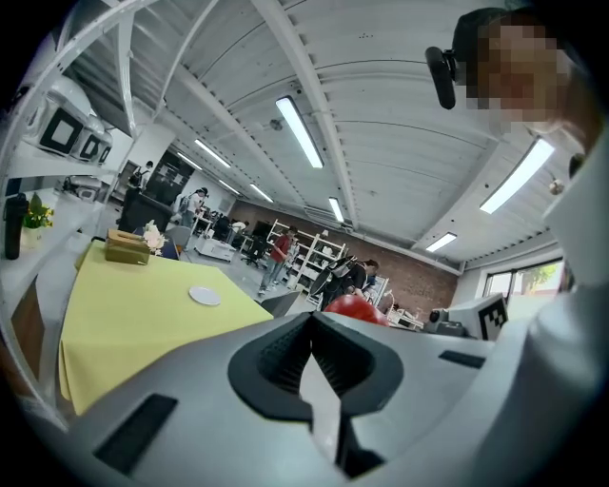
<question>What's the range from the camera to the spot at pixel x=436, y=226?</question>
<answer>I'd estimate 2.30 meters.</answer>
<question>Could you estimate how far the spot at pixel x=226, y=205 is from the camera?</question>
<answer>Estimated at 4.97 meters.</answer>
<question>Compute the depth of the spot at pixel x=295, y=209 in camera coordinates.</question>
<answer>Roughly 5.48 meters from the viewpoint.</answer>
<question>I want to know how far the spot at pixel x=202, y=140 is from the camera.</question>
<answer>Close to 3.31 meters.</answer>
<question>is the spot at pixel x=224, y=133 closer than 6 meters to the camera</question>
<answer>yes</answer>
<question>So how far is the spot at pixel x=407, y=318 from the spot at pixel x=436, y=226?</question>
<answer>2.79 meters</answer>
